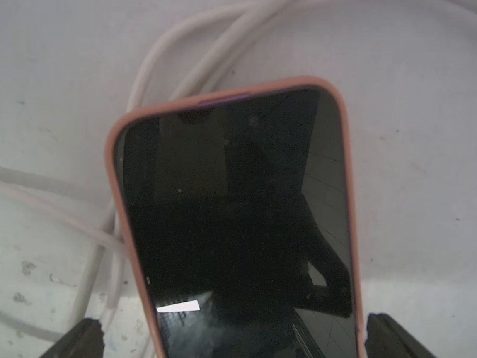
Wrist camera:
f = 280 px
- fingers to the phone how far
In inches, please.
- It measures 1.3 in.
